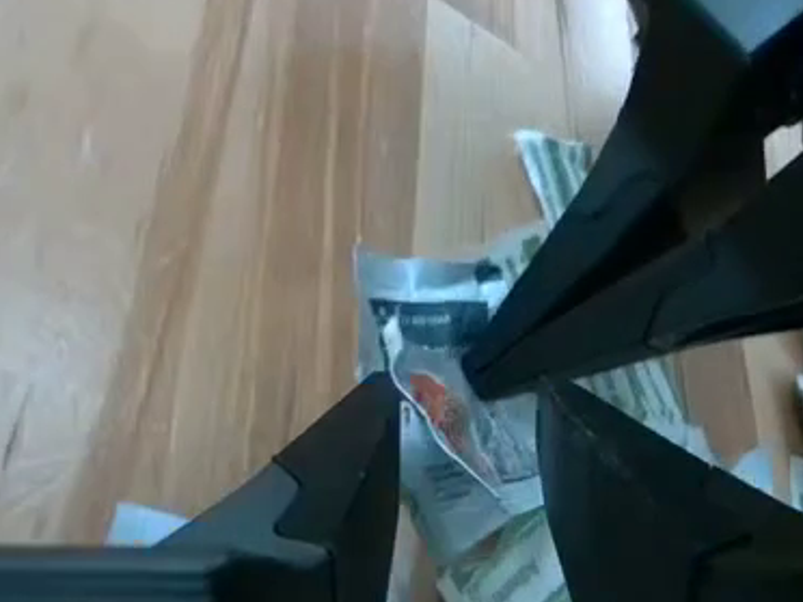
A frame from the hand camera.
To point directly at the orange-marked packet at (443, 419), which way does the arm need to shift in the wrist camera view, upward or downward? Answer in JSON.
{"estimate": "down"}
